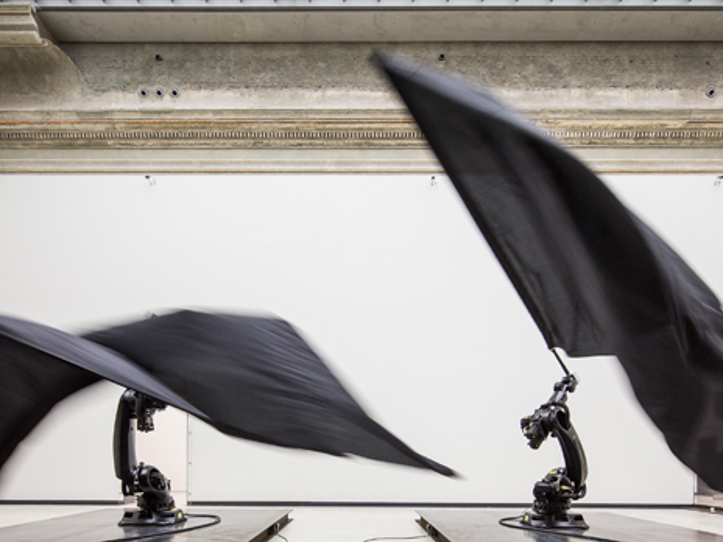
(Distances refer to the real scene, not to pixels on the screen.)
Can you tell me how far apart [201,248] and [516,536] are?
7.87 metres

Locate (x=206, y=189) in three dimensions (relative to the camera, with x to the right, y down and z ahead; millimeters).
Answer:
(-2676, -1409, 11874)

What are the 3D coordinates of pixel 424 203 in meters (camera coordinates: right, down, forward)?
(1.09, -1.17, 11.87)

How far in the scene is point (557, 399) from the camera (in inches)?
234

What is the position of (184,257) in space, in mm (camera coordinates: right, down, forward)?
(-2990, -222, 11606)

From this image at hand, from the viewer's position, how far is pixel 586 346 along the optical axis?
10.8 ft

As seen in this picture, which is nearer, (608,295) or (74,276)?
(608,295)

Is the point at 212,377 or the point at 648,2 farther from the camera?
the point at 648,2

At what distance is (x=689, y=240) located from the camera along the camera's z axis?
11.8 metres

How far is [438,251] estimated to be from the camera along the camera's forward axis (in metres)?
11.7

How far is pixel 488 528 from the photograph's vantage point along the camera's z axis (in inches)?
225

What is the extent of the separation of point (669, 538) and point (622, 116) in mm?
8332

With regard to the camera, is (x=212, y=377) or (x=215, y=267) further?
(x=215, y=267)

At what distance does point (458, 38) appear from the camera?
12171 millimetres

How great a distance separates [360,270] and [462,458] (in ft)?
11.4

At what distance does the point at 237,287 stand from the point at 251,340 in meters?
8.15

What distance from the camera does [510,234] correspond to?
3.08 metres

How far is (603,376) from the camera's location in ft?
36.9

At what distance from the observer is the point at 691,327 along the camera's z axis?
2647 mm

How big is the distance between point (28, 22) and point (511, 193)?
10.9 m

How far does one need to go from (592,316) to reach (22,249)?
11.0 meters
